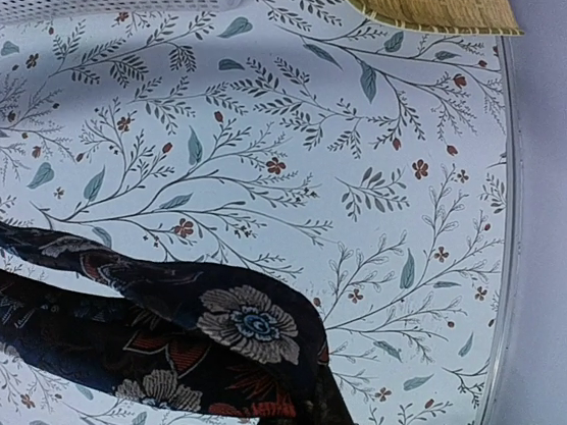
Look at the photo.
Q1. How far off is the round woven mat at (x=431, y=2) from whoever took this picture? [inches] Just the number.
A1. 11.2

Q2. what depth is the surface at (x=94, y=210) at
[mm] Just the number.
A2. 271

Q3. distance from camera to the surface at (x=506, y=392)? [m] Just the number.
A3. 0.290

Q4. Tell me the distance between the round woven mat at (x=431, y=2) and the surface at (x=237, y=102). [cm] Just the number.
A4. 22.3

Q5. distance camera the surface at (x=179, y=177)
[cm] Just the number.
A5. 27.7

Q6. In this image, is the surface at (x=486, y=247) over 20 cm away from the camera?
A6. yes

